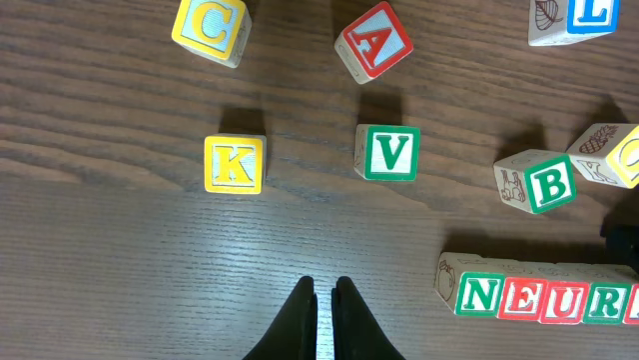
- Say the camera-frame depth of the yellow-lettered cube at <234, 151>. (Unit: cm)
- Approximately 17.1 cm.
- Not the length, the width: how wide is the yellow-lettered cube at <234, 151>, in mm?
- Approximately 31 mm.
